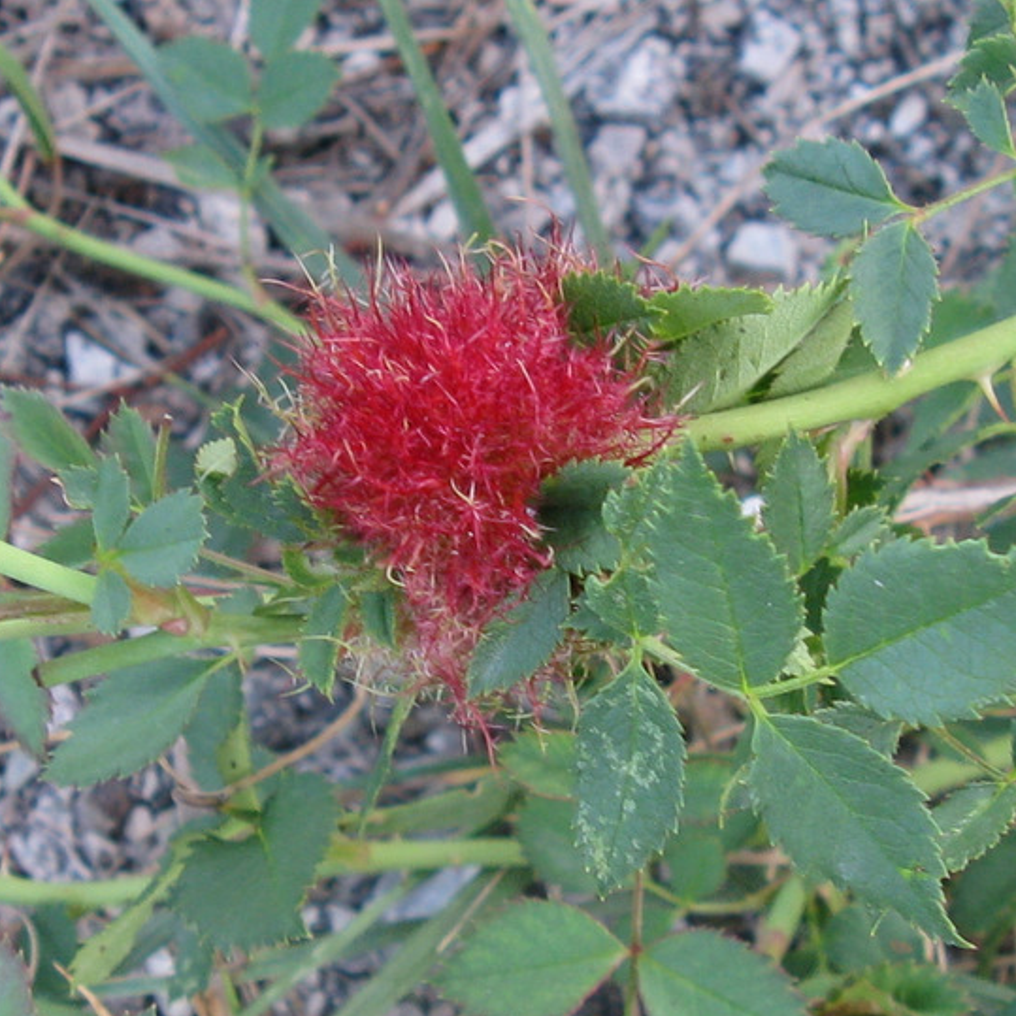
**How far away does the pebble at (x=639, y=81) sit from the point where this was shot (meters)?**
0.256m

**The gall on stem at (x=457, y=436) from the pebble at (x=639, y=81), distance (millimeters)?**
99mm

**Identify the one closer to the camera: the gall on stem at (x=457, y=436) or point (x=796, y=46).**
The gall on stem at (x=457, y=436)

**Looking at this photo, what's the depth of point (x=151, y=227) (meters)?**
0.256m

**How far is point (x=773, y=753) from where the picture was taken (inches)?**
6.2in

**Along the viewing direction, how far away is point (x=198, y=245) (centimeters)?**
25.4cm

